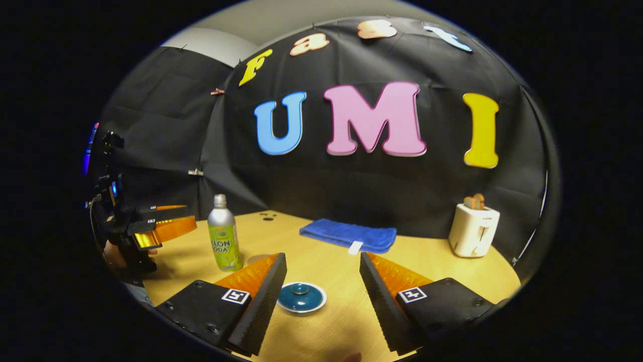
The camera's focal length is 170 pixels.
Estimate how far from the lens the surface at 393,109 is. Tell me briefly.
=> The distance between the lens and the surface at 393,109 is 0.501 metres.
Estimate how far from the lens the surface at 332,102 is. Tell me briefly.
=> The distance between the lens and the surface at 332,102 is 0.615 metres.
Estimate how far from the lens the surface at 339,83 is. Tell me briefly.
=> The distance between the lens and the surface at 339,83 is 0.593 metres.
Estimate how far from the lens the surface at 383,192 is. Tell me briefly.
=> The distance between the lens and the surface at 383,192 is 0.576 metres.
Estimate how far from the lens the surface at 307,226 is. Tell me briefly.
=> The distance between the lens and the surface at 307,226 is 0.634 metres.
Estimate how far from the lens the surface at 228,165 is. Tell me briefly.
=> The distance between the lens and the surface at 228,165 is 1.003 metres.
